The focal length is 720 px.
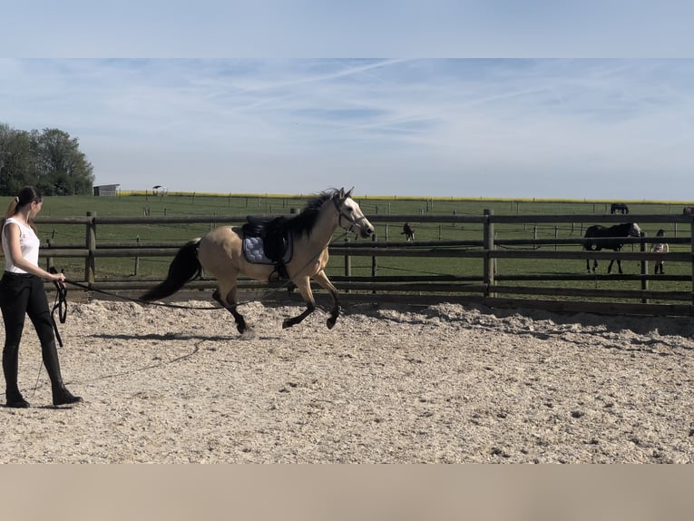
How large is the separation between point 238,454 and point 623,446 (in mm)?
2326

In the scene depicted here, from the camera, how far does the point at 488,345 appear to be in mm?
8108

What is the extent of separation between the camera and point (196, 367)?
22.9 ft

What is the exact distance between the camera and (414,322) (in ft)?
31.4

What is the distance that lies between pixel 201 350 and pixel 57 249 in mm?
5402

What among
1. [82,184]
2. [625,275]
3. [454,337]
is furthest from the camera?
[82,184]

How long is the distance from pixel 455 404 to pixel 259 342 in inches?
135

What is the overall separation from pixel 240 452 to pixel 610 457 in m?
2.16

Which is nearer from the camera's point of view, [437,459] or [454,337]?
[437,459]

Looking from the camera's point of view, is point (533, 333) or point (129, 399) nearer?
point (129, 399)

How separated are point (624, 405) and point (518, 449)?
1.54 meters

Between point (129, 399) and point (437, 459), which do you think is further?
point (129, 399)

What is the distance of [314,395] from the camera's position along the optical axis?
5.77m

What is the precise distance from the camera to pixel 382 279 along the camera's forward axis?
446 inches

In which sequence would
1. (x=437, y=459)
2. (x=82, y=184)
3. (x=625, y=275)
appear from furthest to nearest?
(x=82, y=184) > (x=625, y=275) > (x=437, y=459)

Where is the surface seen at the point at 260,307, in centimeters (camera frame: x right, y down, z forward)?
(-125, 68, 1041)

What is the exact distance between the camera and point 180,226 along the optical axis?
43506 millimetres

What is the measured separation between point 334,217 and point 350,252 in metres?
2.55

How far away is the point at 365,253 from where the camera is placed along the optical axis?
35.4ft

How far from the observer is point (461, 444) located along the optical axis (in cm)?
440

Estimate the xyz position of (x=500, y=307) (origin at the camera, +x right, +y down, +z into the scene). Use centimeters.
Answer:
(214, 65, 999)

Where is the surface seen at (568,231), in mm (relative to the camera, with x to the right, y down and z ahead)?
(12972, -1674, 42023)

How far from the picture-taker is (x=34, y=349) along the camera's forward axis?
8010 millimetres
